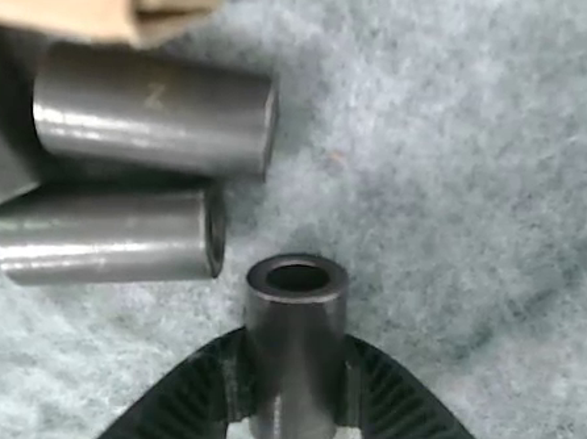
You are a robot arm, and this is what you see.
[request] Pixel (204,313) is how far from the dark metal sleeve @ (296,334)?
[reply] Approximately 2.6 centimeters.
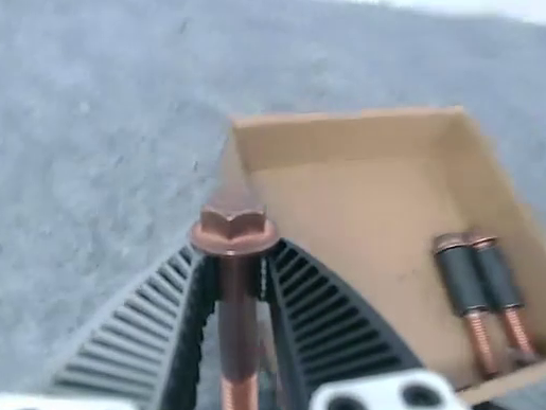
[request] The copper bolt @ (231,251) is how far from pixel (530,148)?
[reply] Approximately 30.1 centimeters.
